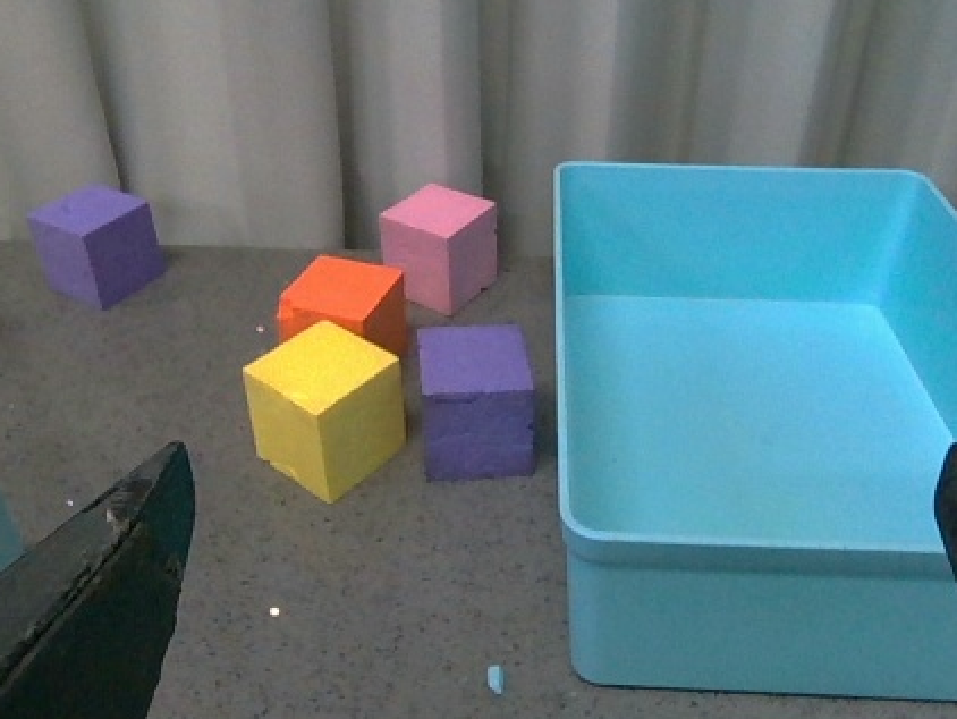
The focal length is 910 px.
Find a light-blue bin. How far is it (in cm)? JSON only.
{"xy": [785, 334], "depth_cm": 60.7}
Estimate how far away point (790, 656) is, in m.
0.357
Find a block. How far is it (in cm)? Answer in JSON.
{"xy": [327, 407], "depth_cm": 44.7}
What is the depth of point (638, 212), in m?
0.623
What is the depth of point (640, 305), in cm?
64.1
